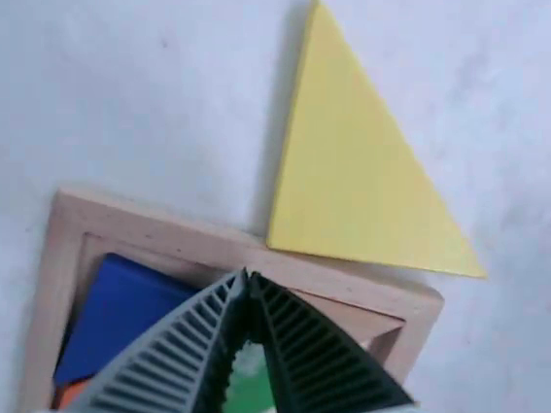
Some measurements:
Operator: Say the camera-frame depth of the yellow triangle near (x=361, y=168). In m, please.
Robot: 0.123 m
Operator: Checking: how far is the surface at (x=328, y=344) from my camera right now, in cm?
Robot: 10.0 cm
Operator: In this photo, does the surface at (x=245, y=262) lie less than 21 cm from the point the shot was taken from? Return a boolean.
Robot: True
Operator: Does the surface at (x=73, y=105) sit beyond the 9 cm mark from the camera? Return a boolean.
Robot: True
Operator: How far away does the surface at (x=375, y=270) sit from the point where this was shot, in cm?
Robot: 13.7 cm
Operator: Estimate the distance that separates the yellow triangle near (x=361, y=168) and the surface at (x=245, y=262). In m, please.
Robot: 0.042 m
